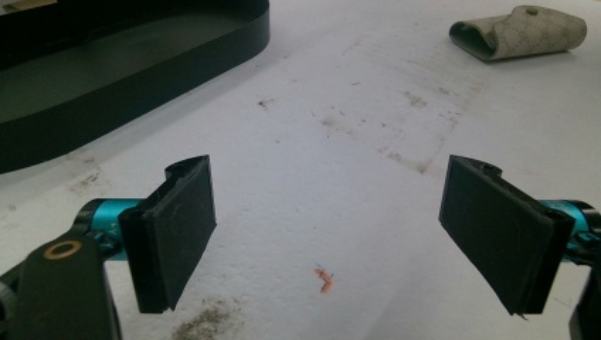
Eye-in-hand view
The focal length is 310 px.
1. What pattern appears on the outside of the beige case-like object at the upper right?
A crisscross diamond pattern
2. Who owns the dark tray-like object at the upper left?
The owner of the dark tray-like object cannot be determined from the photo.
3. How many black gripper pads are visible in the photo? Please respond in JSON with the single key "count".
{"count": 2}
4. How far is the orange scrap at (325, 279) from me, looking through this camera? Answer in a sentence.
I'd estimate 13.5 cm.
